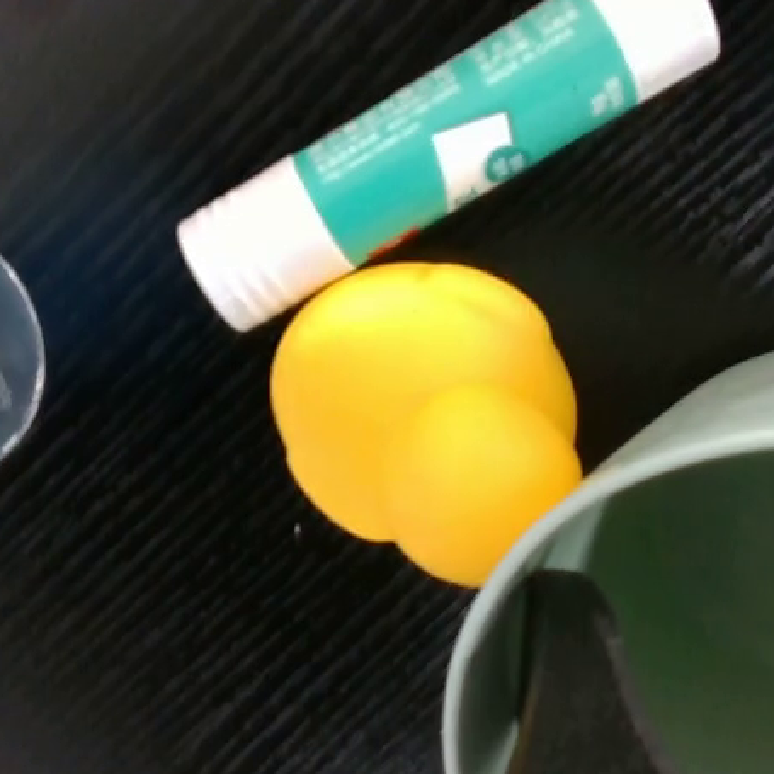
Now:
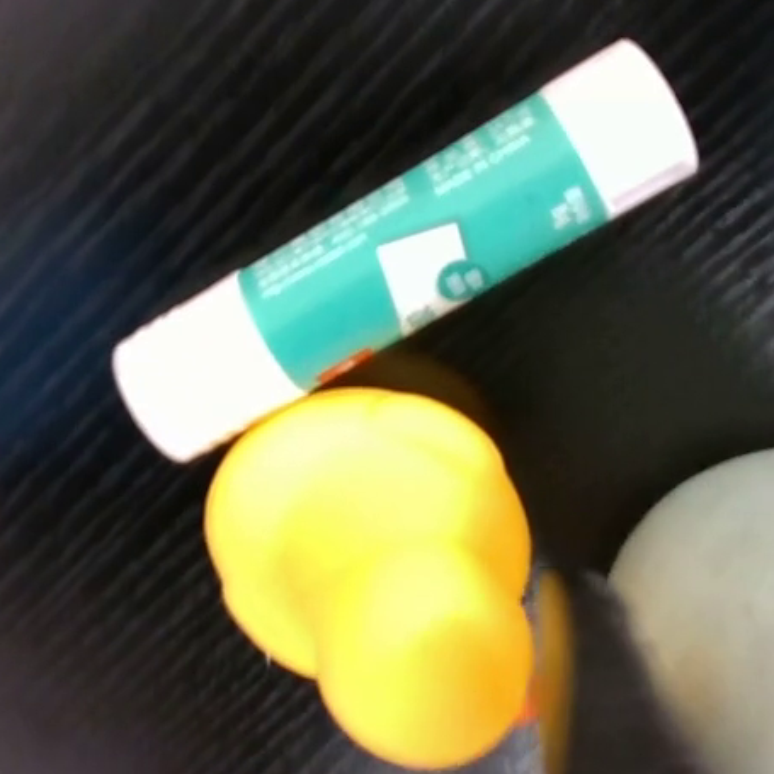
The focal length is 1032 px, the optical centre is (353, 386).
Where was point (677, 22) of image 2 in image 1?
out of view
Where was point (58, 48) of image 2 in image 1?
out of view
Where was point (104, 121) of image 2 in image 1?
[164, 11]
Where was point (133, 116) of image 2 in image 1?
[191, 7]
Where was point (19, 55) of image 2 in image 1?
out of view
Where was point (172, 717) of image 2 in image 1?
[204, 589]
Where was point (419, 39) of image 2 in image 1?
out of view
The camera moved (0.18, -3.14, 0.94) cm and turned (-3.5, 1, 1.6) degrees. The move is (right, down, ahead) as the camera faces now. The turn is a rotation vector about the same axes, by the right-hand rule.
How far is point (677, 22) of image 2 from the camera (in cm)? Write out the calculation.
In image 1: out of view, so can't triangulate
Depth ≈ 15.2 cm
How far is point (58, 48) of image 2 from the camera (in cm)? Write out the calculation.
In image 1: out of view, so can't triangulate
Depth ≈ 15.8 cm
